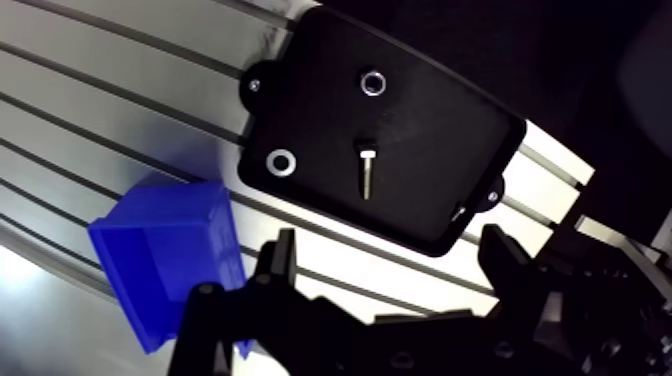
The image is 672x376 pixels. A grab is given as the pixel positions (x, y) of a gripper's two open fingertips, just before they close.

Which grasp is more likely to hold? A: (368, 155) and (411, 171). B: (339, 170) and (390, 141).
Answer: B

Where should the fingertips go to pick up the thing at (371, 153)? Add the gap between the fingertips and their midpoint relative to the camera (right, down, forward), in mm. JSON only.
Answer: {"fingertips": [[347, 166], [384, 170]], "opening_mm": 30, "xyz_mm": [36, -19, 307]}

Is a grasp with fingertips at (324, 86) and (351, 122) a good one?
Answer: No

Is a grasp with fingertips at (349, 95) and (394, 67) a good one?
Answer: Yes

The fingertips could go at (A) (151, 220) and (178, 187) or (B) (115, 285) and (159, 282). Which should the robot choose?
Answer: B

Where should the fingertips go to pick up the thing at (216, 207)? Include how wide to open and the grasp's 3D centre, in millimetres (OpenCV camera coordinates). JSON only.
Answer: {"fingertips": [[158, 180], [170, 227]], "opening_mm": 42, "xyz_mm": [-121, 10, 278]}

